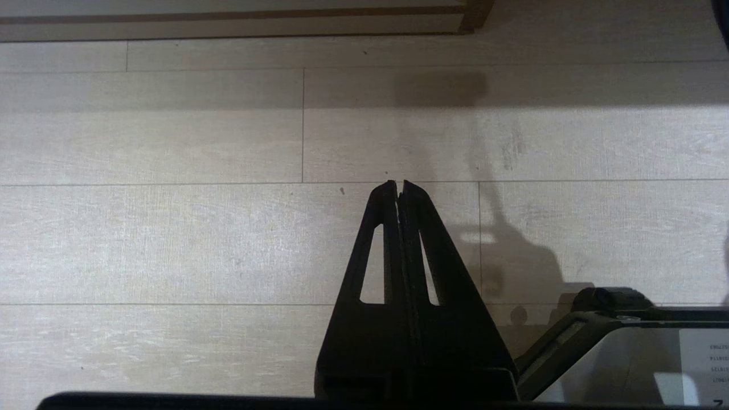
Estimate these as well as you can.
what depth is the shoe shelf at pixel (228, 22) at
In meters, please.
0.579m

Depth to the spot at pixel (701, 132), please. In meters, please.
0.596m

Estimate depth: the spot at pixel (365, 159). In meters, please.
0.609m

How far back from the lens is the spot at pixel (344, 183) in meters?
0.607m

What's the z-distance of the spot at pixel (188, 385) from the camera in meters?
0.583m

Estimate the camera's range to the spot at pixel (668, 46). In meters, please.
0.606m

how far away is the spot at pixel (712, 277) from the camera in this shot
In meters, please.
0.579m

Work out how far the spot at pixel (13, 173) is from the camera's viewpoint. In meters, please.
0.622m

